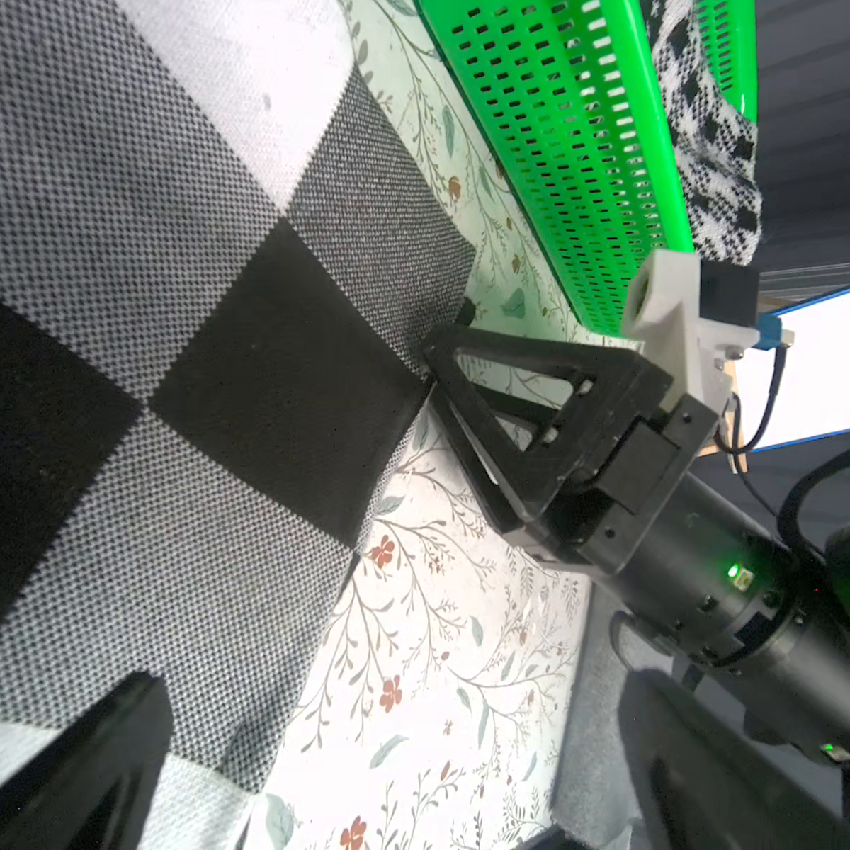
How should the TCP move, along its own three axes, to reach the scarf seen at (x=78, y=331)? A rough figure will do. Left 76 millimeters, up 54 millimeters, forward 51 millimeters.
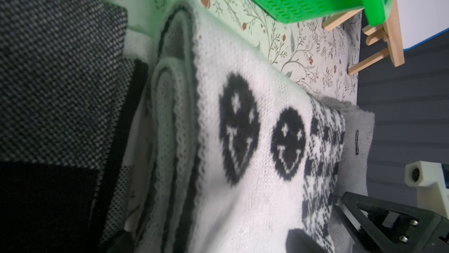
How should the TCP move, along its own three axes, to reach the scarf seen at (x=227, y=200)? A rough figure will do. Right 12 millimeters, up 11 millimeters, forward 15 millimeters.
